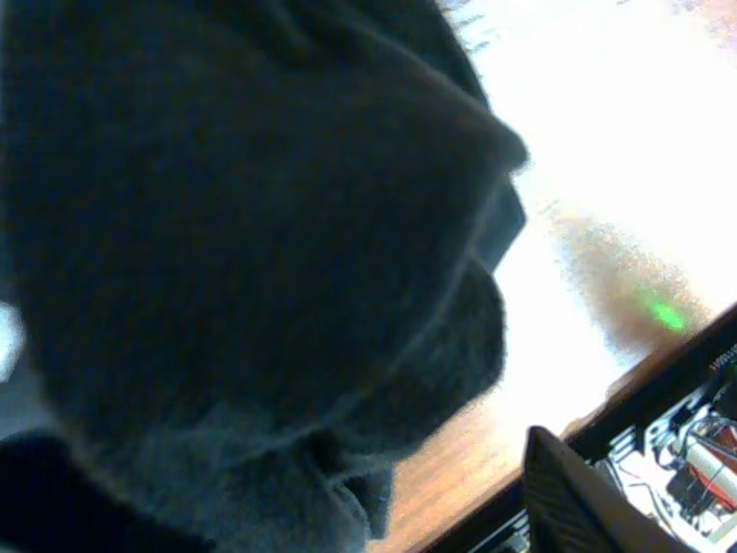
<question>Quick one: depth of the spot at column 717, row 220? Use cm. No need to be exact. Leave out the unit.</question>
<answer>31</answer>
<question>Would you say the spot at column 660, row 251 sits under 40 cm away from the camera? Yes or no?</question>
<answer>Yes</answer>
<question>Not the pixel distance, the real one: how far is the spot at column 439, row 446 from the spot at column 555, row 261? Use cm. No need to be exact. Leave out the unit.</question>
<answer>14</answer>
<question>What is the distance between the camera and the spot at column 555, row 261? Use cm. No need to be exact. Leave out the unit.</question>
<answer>26</answer>
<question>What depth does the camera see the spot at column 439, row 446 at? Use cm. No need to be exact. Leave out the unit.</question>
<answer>31</answer>
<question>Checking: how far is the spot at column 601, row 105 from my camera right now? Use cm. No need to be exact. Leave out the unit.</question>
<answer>21</answer>
